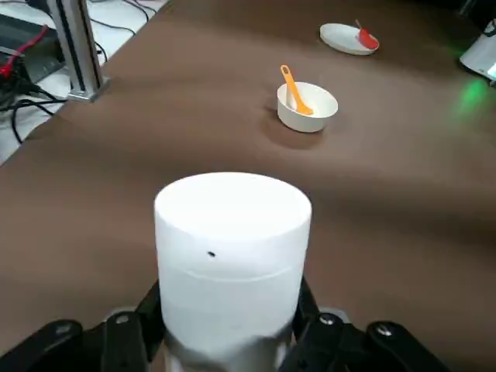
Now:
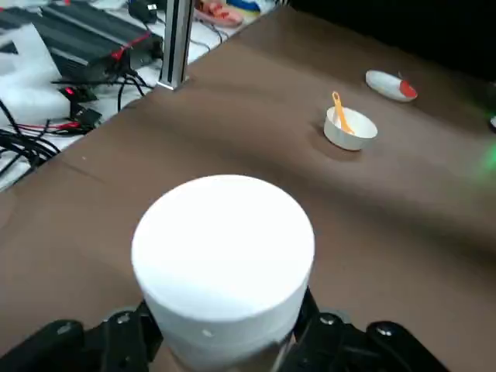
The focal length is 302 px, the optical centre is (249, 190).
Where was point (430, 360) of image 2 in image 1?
on the gripper
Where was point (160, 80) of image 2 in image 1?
[72, 90]
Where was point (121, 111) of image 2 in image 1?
[23, 145]
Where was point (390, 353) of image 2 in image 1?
on the gripper
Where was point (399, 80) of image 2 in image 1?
[357, 30]
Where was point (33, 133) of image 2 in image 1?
out of view
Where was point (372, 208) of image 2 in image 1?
[342, 202]
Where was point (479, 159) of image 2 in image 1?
[453, 109]
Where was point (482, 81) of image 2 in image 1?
[446, 11]
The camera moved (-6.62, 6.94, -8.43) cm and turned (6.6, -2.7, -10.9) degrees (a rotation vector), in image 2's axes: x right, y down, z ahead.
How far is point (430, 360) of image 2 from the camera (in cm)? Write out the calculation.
Same point in image 1: it moves with the camera, so can't triangulate
Depth by eye ~ 8.4 cm
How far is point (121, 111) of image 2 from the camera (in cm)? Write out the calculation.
Same point in image 1: (23, 145)
Lens distortion: small
With the camera's turn undone = (23, 145) rotated by (-6.6, 2.7, 10.9) degrees = (57, 142)
Disparity in x = 57 - 121 = -64 px
Pixels from centre = 57 - 249 = -192 px
Depth = (focal length * move right - pixels from centre * move ahead) / disparity = (302 * (-6.62) - (-192) * (-8.43)) / (-64) = (-1999.24 - 1618.56) / (-64) = -3617.8 / (-64) = 56.5 cm
